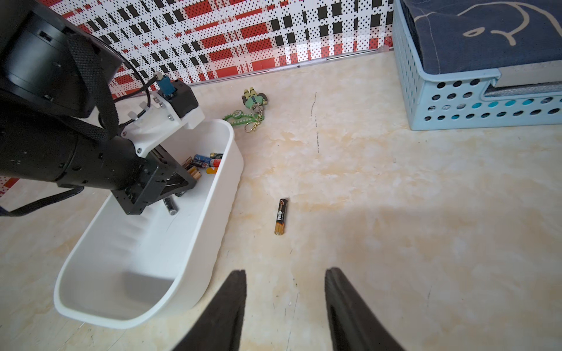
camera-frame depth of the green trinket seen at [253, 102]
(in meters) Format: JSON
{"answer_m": 0.398}
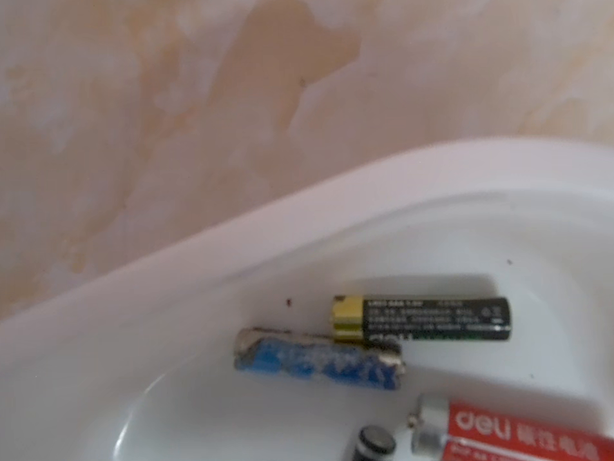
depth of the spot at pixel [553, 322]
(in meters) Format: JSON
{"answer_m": 0.104}
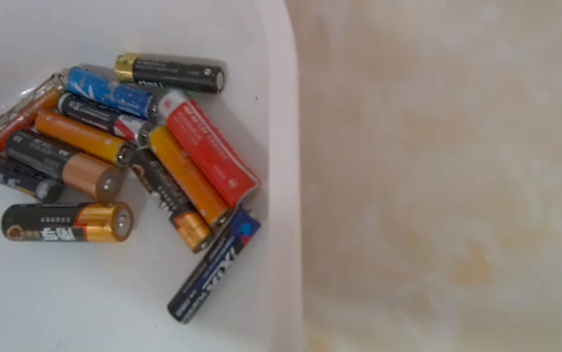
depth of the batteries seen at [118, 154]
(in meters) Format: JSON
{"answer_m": 0.147}
